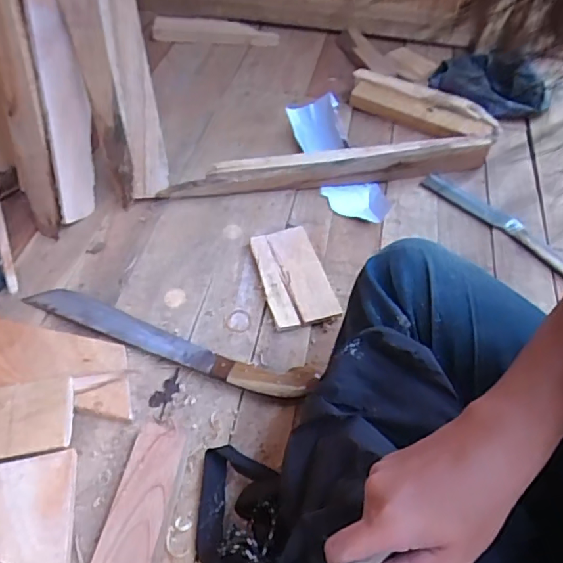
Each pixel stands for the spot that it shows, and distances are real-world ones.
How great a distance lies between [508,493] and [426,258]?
295 millimetres

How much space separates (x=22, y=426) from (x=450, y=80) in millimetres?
1049

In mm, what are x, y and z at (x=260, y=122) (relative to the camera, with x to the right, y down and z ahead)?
(-45, -343, 1102)

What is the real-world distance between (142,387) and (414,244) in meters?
0.387

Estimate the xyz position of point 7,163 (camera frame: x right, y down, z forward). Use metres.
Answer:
(-0.475, -0.204, 0.892)

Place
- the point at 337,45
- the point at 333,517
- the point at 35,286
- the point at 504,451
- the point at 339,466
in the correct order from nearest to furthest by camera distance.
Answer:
the point at 504,451, the point at 333,517, the point at 339,466, the point at 35,286, the point at 337,45

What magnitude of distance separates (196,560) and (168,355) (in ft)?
0.810

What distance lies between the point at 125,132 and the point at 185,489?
550 mm

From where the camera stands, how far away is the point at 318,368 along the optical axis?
70.0cm

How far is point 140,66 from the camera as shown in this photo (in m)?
0.870

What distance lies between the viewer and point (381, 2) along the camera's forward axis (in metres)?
1.312

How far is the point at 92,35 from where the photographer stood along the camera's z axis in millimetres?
794

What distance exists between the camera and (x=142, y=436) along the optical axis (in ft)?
2.017

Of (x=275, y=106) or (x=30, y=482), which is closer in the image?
(x=30, y=482)

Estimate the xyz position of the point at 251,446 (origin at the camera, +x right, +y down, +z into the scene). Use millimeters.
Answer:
(-36, 201, 641)

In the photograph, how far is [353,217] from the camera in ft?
2.940

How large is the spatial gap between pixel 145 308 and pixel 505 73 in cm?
92.3

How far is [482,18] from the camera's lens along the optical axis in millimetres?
1391

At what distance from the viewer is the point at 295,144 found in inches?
42.44

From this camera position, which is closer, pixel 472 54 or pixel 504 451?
pixel 504 451

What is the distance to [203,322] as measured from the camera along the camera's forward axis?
29.39 inches

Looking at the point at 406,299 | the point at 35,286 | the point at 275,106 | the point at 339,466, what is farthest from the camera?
the point at 275,106

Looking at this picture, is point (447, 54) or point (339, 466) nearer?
point (339, 466)
